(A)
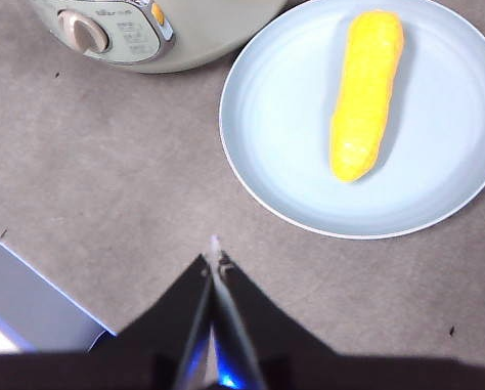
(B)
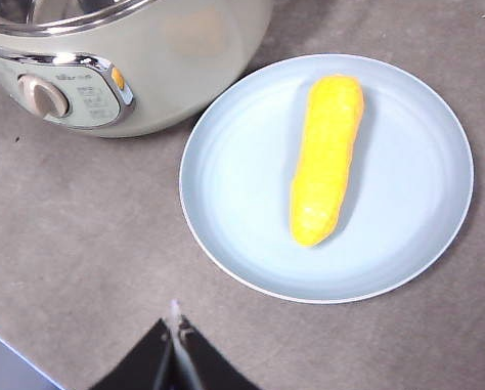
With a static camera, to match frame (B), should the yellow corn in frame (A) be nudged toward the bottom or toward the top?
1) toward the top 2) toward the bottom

2) toward the bottom

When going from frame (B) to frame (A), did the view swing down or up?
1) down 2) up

1) down

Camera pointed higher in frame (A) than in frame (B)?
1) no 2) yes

1) no

